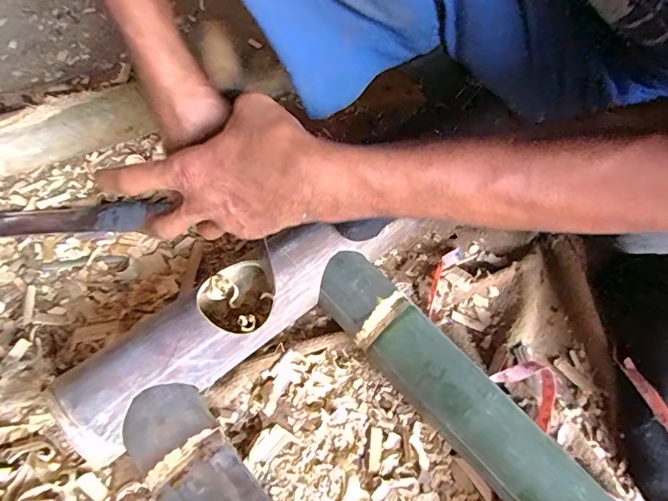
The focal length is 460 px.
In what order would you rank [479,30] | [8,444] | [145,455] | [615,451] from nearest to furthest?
[479,30] → [145,455] → [8,444] → [615,451]

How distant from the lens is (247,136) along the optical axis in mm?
303

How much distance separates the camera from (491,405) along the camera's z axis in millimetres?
378

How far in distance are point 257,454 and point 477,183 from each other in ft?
0.956

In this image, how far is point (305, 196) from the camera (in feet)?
0.960

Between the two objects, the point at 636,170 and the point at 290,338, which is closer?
the point at 636,170

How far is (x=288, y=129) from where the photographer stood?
29.3cm

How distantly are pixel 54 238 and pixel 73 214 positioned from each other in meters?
0.034

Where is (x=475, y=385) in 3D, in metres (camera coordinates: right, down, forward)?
(0.117, 0.112, 0.386)

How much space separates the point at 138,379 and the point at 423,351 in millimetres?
234

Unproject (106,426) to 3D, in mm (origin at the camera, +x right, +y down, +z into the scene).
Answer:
(-173, 134, 342)

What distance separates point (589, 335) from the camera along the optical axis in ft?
1.600

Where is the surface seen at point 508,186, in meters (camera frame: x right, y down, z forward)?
(0.099, -0.037, 0.267)

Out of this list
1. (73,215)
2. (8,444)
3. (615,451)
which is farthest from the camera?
(73,215)

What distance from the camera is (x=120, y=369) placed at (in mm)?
356

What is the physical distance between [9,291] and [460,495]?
472 mm

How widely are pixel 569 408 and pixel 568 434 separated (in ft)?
0.142

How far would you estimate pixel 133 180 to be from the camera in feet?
1.055

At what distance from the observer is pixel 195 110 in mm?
329

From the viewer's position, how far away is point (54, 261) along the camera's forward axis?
0.470 m

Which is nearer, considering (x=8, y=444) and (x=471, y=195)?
(x=471, y=195)

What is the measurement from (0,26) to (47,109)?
0.968 feet

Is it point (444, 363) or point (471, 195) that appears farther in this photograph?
point (444, 363)
